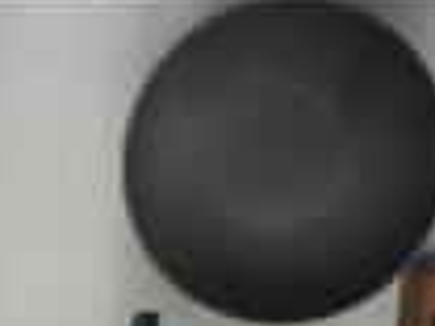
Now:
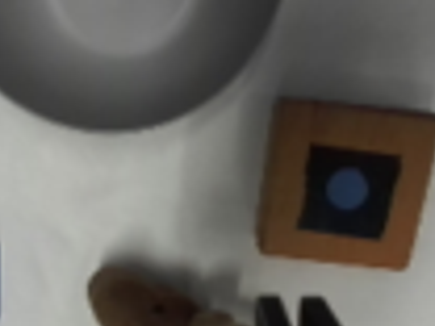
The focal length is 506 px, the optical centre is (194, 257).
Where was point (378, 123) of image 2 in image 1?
out of view
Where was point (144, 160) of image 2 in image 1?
hidden
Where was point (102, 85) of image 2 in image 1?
[258, 264]
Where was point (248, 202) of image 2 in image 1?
out of view
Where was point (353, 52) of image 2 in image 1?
out of view
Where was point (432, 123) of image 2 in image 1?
out of view
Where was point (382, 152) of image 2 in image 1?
out of view
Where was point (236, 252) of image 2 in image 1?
out of view
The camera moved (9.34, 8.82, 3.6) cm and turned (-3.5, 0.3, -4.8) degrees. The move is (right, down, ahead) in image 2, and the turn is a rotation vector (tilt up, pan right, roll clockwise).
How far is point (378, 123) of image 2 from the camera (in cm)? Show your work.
Same point in image 1: out of view, so can't triangulate
Estimated depth ~ 27.3 cm
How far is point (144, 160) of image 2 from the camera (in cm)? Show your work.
Same point in image 1: hidden, so can't triangulate
Estimated depth ~ 32.3 cm
